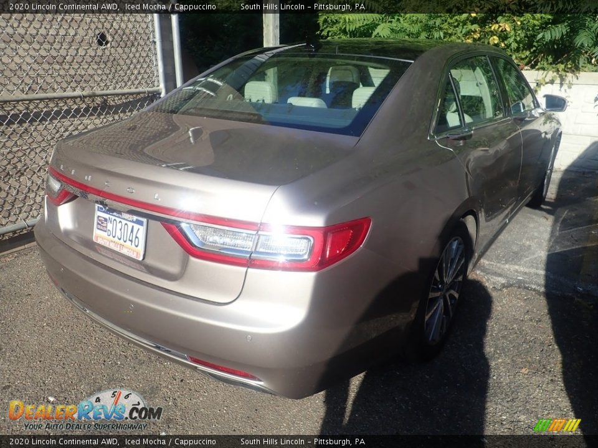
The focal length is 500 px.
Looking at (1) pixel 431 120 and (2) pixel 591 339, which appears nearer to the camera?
(1) pixel 431 120

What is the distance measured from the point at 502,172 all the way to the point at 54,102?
3599 millimetres

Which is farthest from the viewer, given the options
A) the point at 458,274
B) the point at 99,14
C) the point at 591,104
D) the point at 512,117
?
the point at 591,104

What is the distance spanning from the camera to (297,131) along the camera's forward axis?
226 centimetres

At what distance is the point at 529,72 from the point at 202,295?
6.97m

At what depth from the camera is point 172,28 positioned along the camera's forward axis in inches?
195

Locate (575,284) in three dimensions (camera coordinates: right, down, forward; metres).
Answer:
(2.06, 0.45, 3.72)

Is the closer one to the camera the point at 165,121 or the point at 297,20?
the point at 165,121

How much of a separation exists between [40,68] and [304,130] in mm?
3029

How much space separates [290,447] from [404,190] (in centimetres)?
123

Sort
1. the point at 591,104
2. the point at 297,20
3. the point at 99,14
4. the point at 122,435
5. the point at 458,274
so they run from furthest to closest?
the point at 297,20, the point at 591,104, the point at 99,14, the point at 458,274, the point at 122,435

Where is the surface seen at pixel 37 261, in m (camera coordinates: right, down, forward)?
(-2.04, 0.29, 3.90)

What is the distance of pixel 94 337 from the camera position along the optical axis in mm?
2908

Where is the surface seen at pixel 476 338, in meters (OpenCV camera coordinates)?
(1.07, 0.69, 3.00)

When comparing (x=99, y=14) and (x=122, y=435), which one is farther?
(x=99, y=14)

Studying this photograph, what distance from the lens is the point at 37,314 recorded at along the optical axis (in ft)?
10.3

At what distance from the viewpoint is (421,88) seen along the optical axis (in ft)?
8.37

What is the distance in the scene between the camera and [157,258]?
197cm

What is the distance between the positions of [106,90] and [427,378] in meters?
3.81

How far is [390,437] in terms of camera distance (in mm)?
2260

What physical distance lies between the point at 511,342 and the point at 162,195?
7.33ft

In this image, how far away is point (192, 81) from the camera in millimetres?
3238

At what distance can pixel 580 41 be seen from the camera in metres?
6.54
